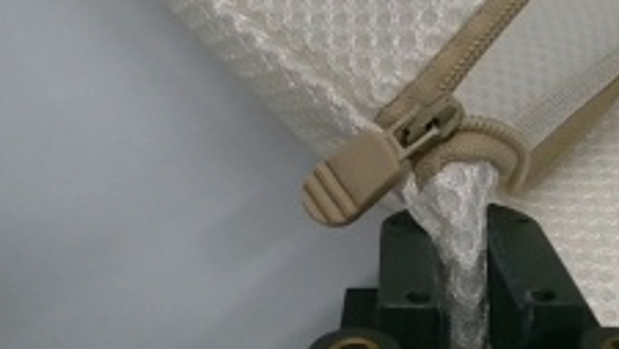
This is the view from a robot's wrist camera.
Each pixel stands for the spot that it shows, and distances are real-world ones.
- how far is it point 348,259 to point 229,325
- 1.1 inches
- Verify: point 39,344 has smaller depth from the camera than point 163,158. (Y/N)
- Y
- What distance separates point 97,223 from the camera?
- 5.2 inches
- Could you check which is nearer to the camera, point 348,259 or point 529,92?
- Point 348,259
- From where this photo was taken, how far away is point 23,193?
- 5.4 inches
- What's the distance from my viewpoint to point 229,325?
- 4.6 inches
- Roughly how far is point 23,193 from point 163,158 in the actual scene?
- 1.2 inches
